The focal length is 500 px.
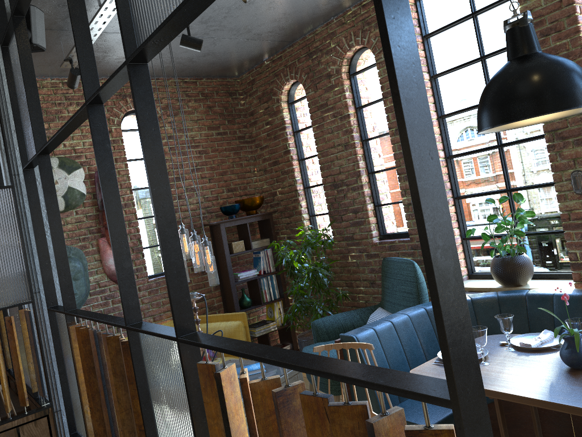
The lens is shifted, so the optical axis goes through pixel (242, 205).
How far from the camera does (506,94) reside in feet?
7.34

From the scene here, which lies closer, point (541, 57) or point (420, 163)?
point (420, 163)

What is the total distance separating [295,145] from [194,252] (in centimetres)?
233

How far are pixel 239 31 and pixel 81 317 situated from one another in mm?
3382

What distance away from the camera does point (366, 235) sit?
4665mm

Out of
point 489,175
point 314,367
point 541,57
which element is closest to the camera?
point 314,367

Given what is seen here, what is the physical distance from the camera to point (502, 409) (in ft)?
8.54

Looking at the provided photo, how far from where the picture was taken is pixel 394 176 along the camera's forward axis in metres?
4.49

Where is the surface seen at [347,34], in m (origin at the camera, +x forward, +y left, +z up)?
(4.50, -0.93, 1.54)

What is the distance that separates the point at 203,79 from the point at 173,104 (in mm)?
522

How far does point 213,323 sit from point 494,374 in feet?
9.51

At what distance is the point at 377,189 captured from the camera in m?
4.67

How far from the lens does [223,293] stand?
17.7ft

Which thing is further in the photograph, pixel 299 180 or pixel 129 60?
pixel 299 180

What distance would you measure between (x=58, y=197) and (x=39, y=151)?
2.69 metres

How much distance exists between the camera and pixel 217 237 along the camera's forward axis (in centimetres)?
536

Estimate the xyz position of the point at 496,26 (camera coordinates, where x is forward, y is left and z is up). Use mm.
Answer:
(3708, -1870, 1325)

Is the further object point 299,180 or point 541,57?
point 299,180

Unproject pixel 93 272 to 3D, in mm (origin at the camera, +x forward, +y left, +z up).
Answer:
(4785, 1431, -642)

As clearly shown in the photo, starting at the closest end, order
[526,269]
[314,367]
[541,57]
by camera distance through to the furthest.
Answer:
[314,367], [541,57], [526,269]

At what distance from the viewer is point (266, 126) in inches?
224

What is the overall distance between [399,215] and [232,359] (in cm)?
194

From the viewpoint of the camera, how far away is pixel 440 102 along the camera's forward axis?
4.17m
